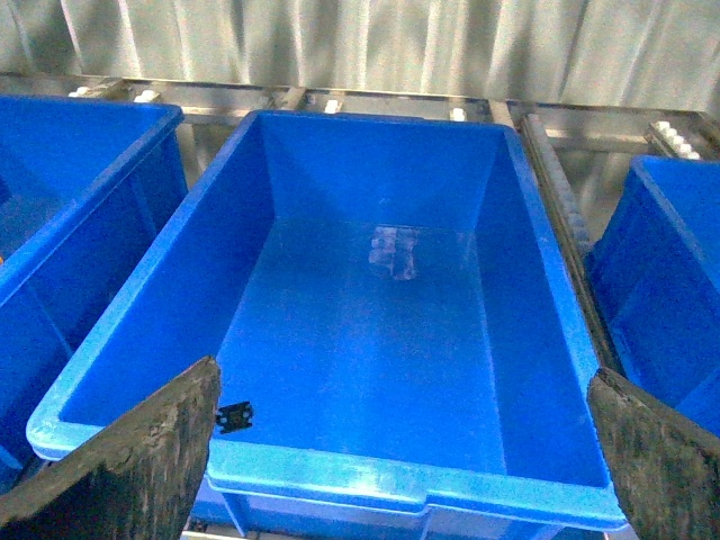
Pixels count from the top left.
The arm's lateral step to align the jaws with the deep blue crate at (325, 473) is 2.6cm left.
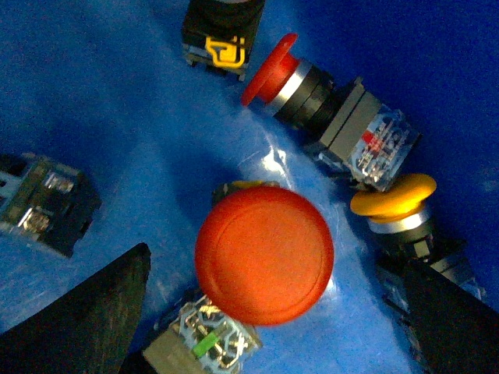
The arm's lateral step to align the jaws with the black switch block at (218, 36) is 2.0cm left.
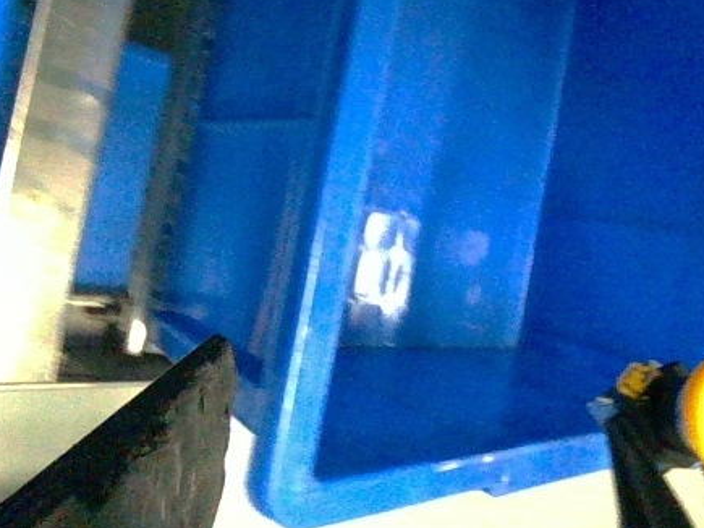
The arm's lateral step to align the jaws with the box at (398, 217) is 3.1cm left.
